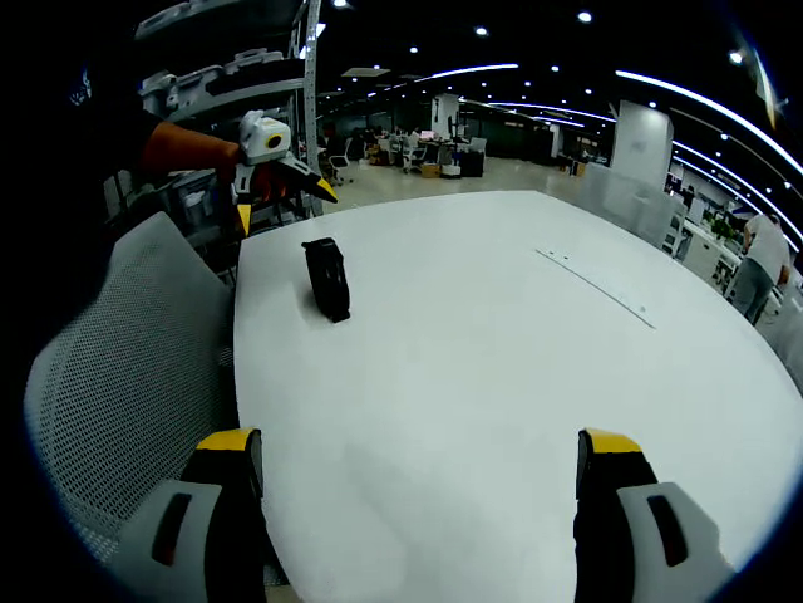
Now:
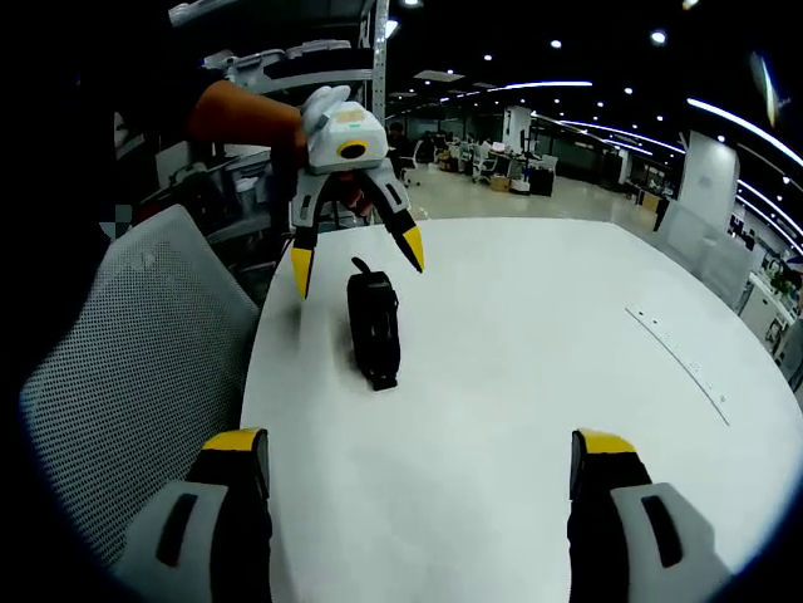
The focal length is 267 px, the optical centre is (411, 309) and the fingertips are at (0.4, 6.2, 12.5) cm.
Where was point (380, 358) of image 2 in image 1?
[336, 300]
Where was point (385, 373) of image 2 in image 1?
[340, 307]
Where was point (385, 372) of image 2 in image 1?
[340, 307]
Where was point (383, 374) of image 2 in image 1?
[339, 312]
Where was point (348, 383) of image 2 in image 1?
[313, 326]
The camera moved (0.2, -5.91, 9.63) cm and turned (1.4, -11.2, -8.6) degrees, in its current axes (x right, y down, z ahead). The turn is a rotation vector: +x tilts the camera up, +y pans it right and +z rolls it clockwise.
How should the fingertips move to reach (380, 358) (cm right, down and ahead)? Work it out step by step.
Match in image 1: (336, 300)
Lens distortion: small
With the camera's turn undone = (336, 300) rotated by (-1.4, 11.2, 8.6) degrees = (391, 300)
Shift in y = 300 - 358 = -58 px
Pixels from centre = 300 - 309 = -9 px
Depth = (focal length * move down - pixels from centre * move ahead) / shift = (267 * (-5.91) - (-9) * 9.63) / (-58) = (-1577.97 - (-86.67)) / (-58) = -1491.3 / (-58) = 25.7 cm
Right of the camera = (x - centre x) * depth / focal length = (380 - 411) * 25.7 / 267 = -3.0 cm
Down from the camera = (y - centre y) * depth / focal length = (358 - 309) * 25.7 / 267 = 4.7 cm
Offset = (right, down, depth) - fingertips = (-3.0, 4.7, 25.7) - (0.4, 6.2, 12.5) = (-3.4, -1.5, 13.2) cm
Between the fingers? no
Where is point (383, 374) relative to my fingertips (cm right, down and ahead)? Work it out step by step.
Match in image 1: (339, 312)
Lens distortion: small
With the camera's turn undone = (339, 312) rotated by (-1.4, 11.2, 8.6) degrees = (393, 312)
Shift in y = 312 - 374 = -62 px
Pixels from centre = 312 - 309 = 3 px
Depth = (focal length * move down - pixels from centre * move ahead) / shift = (267 * (-5.91) - 3 * 9.63) / (-62) = (-1577.97 - 28.89) / (-62) = -1606.86 / (-62) = 25.9 cm
Right of the camera: about -2.8 cm
Down from the camera: about 6.5 cm
Offset = (right, down, depth) - fingertips = (-2.8, 6.5, 25.9) - (0.4, 6.2, 12.5) = (-3.2, 0.3, 13.4) cm
Between the fingers? no
